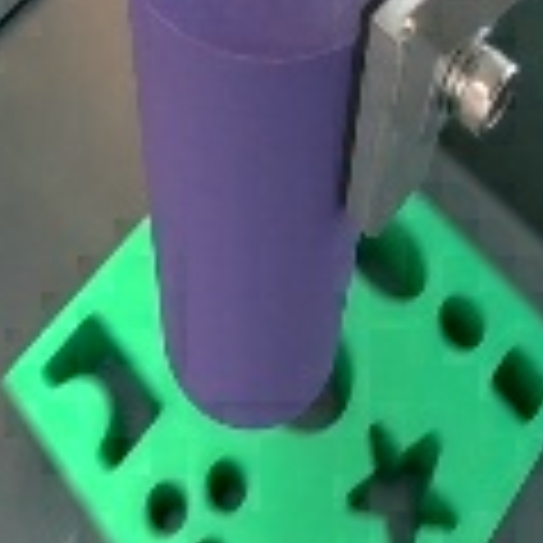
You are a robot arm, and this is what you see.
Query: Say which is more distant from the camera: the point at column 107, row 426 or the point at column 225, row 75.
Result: point at column 107, row 426
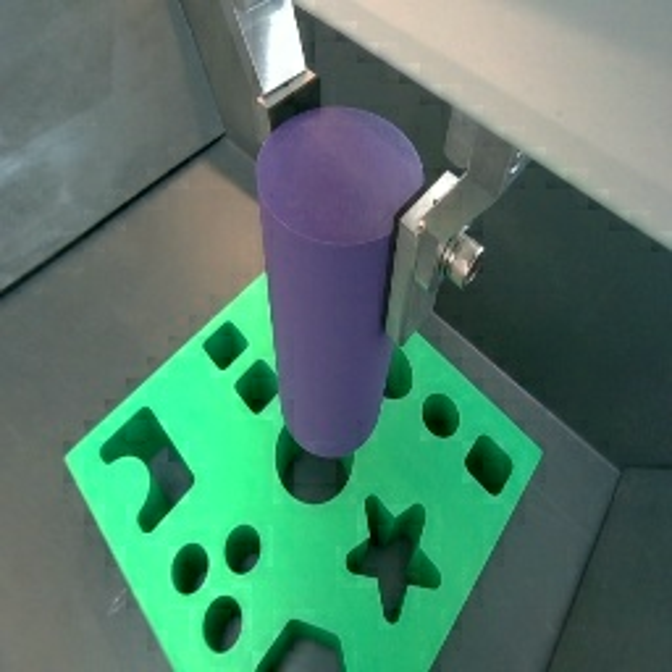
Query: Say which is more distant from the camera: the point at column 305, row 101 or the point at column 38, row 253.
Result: point at column 38, row 253
